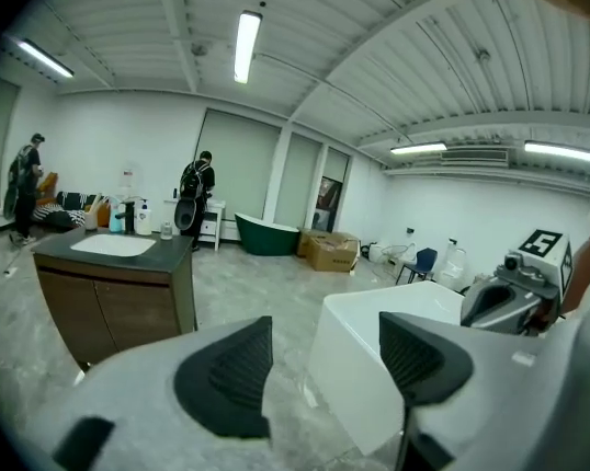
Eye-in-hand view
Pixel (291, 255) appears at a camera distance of 3.37 m.
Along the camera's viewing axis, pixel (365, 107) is 1.89 m out.
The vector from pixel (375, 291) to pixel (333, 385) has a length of 0.69 m.
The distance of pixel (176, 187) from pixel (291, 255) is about 2.61 m.
